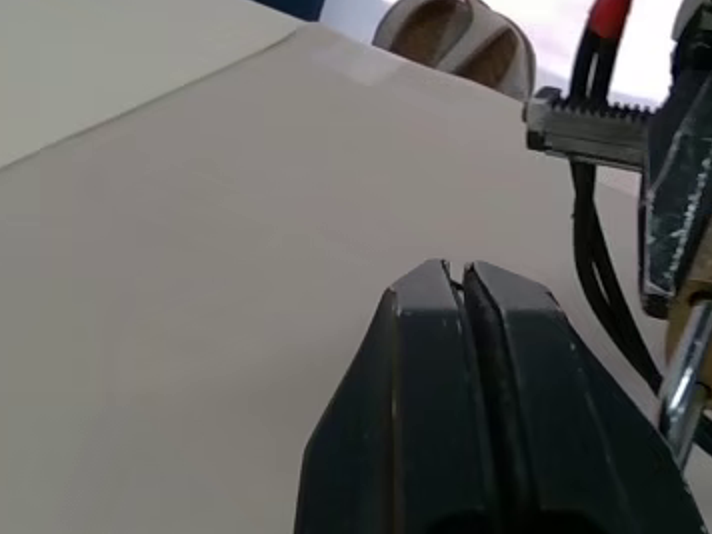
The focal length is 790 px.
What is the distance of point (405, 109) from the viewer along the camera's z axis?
1.799 ft

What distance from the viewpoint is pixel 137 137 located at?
390 millimetres

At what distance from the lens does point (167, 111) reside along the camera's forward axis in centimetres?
42.7

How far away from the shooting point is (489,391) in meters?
0.071

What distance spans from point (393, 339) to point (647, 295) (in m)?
0.048

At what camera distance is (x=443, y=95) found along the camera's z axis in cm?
60.4

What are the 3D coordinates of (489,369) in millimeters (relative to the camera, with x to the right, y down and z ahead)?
(12, 9, 73)

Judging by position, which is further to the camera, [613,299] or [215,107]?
[215,107]

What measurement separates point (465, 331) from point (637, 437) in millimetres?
19

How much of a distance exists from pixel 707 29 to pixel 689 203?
0.048 meters

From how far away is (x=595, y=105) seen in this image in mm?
176

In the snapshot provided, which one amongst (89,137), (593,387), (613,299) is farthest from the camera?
(89,137)

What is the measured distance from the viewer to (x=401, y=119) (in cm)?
52.9

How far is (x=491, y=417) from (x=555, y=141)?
0.403 feet

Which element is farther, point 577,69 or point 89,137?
point 89,137

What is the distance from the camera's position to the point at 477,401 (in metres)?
0.069

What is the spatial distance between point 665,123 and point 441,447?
0.288 feet

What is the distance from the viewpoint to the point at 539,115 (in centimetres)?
17.9

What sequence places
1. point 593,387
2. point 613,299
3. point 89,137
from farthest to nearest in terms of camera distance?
1. point 89,137
2. point 613,299
3. point 593,387

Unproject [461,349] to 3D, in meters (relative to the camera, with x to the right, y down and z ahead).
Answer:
(0.010, 0.008, 0.074)

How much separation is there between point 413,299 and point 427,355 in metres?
0.011

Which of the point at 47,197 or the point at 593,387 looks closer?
the point at 593,387

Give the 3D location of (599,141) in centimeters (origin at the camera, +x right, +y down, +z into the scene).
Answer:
(5.4, -2.8, 17.4)
